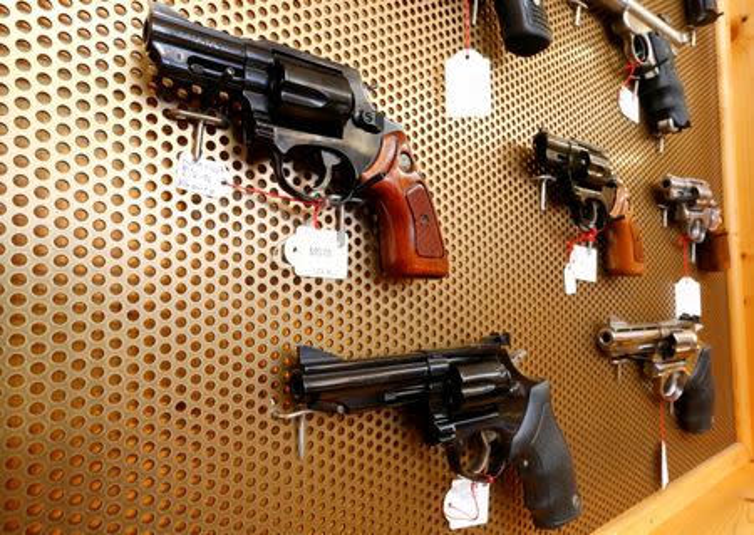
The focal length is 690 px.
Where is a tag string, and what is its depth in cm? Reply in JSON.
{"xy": [285, 198], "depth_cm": 43.9}
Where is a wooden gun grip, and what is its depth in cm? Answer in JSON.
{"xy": [404, 213], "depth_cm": 45.1}
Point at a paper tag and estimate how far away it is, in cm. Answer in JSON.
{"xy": [468, 84], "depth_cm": 54.8}
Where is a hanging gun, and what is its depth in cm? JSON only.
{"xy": [459, 415], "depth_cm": 48.0}
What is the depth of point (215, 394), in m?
0.41
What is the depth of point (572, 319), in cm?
63.9
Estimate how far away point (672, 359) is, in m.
0.73
